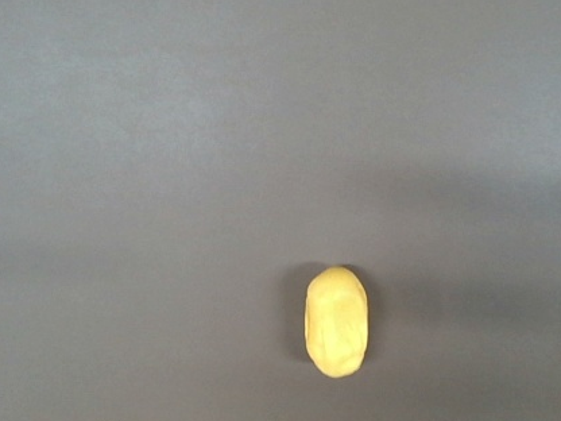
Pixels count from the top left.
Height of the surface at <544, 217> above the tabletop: 0.000 m
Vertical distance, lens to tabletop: 0.443 m
